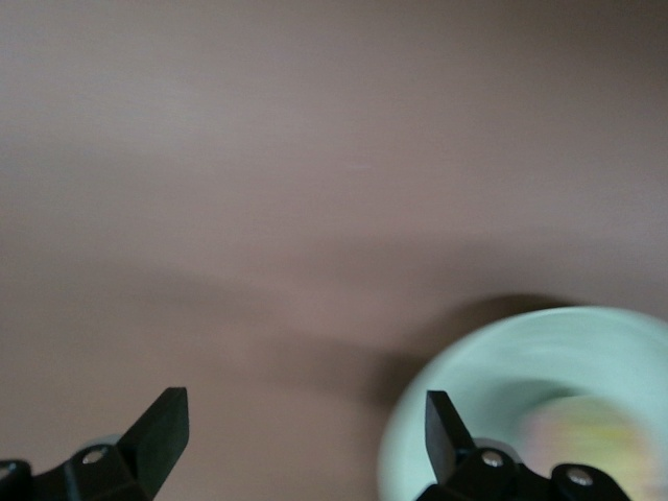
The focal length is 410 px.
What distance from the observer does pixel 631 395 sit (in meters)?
0.268

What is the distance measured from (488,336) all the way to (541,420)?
7.6cm

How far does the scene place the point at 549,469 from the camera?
0.903 ft

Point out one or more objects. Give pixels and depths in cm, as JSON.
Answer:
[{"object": "yellowish-green fruit", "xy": [578, 434], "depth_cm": 27.2}, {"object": "plate", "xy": [491, 376], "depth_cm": 26.9}]

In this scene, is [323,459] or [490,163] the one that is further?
[323,459]

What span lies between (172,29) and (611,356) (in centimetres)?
35.4

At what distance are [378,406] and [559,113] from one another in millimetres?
229

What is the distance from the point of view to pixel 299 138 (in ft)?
0.857

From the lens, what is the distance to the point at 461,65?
0.251m

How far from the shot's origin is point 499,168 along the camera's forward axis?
258mm

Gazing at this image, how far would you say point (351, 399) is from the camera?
287 mm

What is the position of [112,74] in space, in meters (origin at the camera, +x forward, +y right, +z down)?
(0.260, -0.146, -0.115)

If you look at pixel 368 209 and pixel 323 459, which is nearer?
pixel 368 209

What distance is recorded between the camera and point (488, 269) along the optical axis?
0.878 ft

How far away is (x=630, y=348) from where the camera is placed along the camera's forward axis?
0.262m

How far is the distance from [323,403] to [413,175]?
0.560 feet

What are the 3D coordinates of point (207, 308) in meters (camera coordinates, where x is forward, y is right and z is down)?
(0.281, -0.090, 0.039)

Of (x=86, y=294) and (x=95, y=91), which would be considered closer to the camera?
(x=95, y=91)
